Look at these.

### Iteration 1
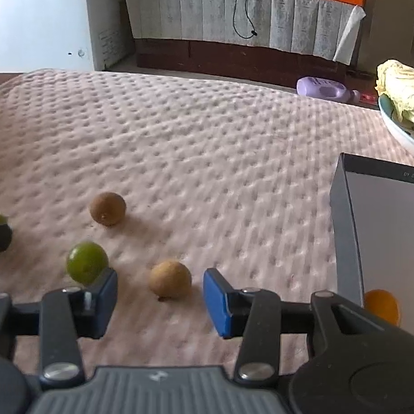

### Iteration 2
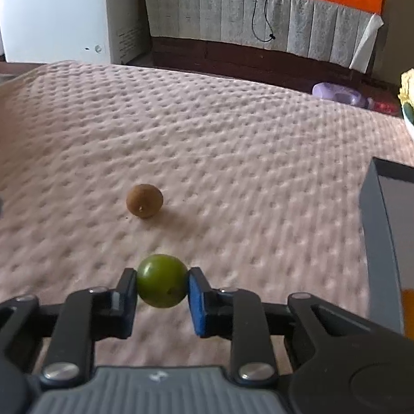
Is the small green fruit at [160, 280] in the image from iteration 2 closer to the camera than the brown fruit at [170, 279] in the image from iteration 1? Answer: Yes.
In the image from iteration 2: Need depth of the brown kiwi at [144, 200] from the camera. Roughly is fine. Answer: 23 centimeters.
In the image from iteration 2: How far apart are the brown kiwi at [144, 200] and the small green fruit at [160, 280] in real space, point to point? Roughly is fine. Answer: 11 centimeters.
